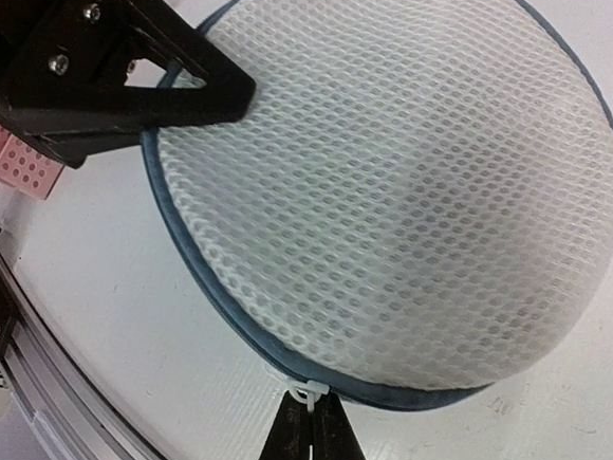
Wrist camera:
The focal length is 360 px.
Depth of pixel (445, 273) from the viewer in mm? Leave out the unit.
92
i need the depth for pixel (446, 21)
Use mm. Leave out the unit.
114
please estimate depth for pixel (25, 214)
Use mm. Leave out the unit.
364
Quick one: pixel (175, 145) nearer the lens than pixel (124, 322)? Reply YES or NO.
YES
How far off is pixel (166, 320) from pixel (32, 42) in mm? Leave out the unit.
209
distance from pixel (175, 145) to pixel (124, 322) in mm? Leave out the unit.
213
If you measured from the camera, would pixel (32, 42) or pixel (166, 320) be closer?
pixel (32, 42)
